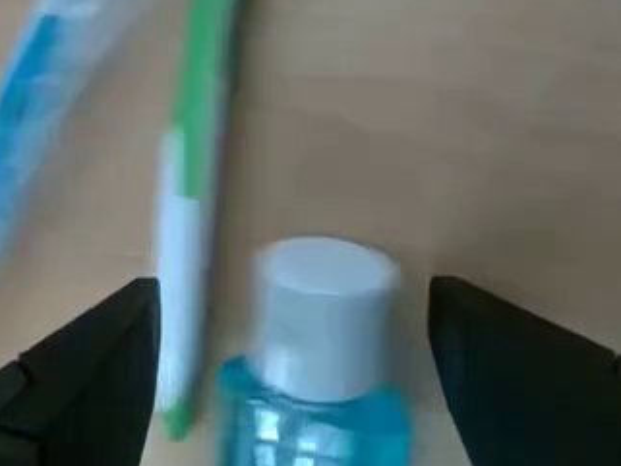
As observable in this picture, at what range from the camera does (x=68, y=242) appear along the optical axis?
13.4 cm

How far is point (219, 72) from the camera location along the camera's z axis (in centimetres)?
10.6

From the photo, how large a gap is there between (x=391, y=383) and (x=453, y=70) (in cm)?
5.7

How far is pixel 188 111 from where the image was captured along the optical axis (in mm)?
108

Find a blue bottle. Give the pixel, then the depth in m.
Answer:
(308, 416), 0.104 m

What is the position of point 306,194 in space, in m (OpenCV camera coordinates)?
(-0.001, -0.007, 0.113)

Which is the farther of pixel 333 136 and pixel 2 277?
pixel 2 277

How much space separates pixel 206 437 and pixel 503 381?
0.253 ft

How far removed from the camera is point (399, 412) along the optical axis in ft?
0.361

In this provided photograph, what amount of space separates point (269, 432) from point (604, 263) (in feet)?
0.195

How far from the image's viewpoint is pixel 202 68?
10.5cm

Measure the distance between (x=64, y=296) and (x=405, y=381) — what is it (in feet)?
0.253

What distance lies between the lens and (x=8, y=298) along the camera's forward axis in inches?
5.72

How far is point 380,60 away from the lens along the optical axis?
0.334 feet

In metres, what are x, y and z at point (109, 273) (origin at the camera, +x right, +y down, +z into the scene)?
(-0.044, 0.009, 0.133)

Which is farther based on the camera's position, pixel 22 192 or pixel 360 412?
pixel 22 192

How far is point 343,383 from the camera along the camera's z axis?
0.342ft

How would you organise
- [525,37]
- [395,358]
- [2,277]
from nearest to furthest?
1. [525,37]
2. [395,358]
3. [2,277]
